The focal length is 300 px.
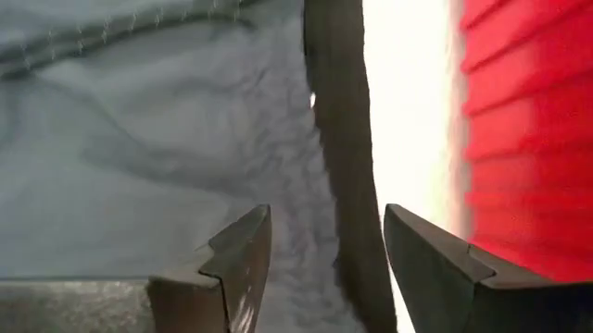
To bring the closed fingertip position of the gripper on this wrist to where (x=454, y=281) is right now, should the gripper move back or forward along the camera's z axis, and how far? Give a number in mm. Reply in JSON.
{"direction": "back", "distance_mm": 43}

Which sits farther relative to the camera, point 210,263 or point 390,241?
point 390,241

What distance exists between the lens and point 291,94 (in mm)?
200

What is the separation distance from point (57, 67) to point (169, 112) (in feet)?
0.229

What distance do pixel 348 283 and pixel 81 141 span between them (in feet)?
0.630

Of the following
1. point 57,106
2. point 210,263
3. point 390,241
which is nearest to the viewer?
point 210,263

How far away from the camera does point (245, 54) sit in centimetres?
20.0

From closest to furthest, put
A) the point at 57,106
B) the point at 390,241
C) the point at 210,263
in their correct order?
the point at 210,263
the point at 390,241
the point at 57,106

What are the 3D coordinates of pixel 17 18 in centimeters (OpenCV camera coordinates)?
(-16.8, -9.0, 17.9)

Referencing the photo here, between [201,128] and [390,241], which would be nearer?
[390,241]

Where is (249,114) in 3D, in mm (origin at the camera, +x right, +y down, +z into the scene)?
(-31, -35, 195)

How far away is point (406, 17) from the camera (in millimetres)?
240

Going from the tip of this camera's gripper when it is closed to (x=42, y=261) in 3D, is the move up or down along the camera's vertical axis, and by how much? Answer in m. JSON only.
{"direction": "down", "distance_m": 0.035}

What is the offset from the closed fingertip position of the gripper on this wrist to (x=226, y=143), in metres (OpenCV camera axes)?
(-0.056, -0.034, 0.082)

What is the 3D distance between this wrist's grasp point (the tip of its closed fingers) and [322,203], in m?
0.095

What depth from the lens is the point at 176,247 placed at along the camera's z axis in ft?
0.598

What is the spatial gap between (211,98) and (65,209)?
0.108m

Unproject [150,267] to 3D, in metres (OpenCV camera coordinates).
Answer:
(-0.088, 0.059, 0.178)

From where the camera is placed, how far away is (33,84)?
0.177 meters

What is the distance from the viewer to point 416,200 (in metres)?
0.228

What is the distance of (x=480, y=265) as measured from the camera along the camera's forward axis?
2.53 inches

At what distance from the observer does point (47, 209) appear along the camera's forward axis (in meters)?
0.173

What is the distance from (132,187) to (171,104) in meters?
0.057

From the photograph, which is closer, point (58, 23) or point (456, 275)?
point (456, 275)

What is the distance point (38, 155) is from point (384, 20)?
251 millimetres

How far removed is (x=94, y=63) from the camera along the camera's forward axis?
18.4cm

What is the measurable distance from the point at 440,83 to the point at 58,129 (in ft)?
0.882
